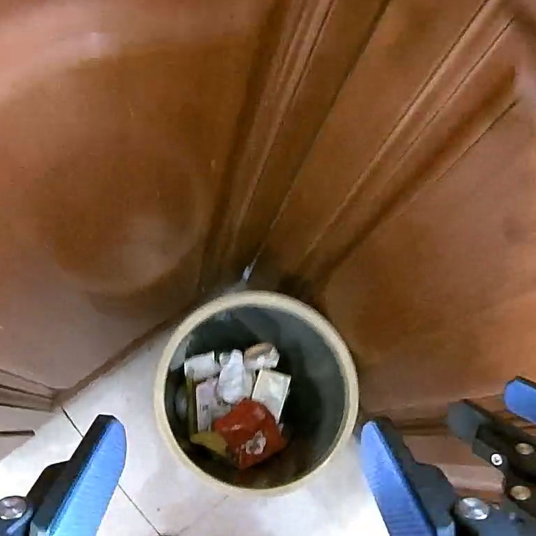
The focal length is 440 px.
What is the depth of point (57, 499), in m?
0.080
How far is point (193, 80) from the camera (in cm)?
18.0
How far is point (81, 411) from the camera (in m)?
0.664
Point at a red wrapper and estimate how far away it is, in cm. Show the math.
Pixel: (251, 431)
Edge pixels: (227, 446), (272, 417)
Apparent size = √((272 − 227)² + (446 − 417)²) = 54 px
Actual size ≈ 7.2 cm
Depth = focal length × actual size / apparent size = 440 × 7.2 / 54 = 58.7 cm
